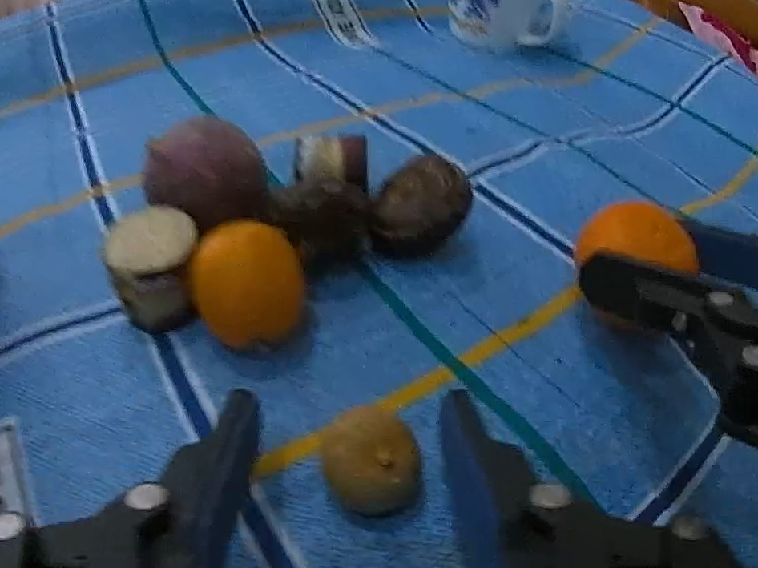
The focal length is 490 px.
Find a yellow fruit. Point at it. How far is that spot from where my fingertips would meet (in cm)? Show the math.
Where the fingertips would meet: pixel (347, 407), depth ≈ 13.1 cm
Yellow fruit: pixel (243, 268), depth ≈ 14.2 cm
Forward = object depth - fingertip depth = 14.2 - 13.1 = 1.1 cm
Right of the fingertips ≈ -3.1 cm
Down from the fingertips ≈ -3.8 cm
Straight-line distance = √(forward² + right² + down²) = √(1.1² + (-3.1)² + (-3.8)²) = 5.0 cm
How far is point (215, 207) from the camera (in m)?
0.166
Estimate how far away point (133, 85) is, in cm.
30.5
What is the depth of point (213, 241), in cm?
14.6
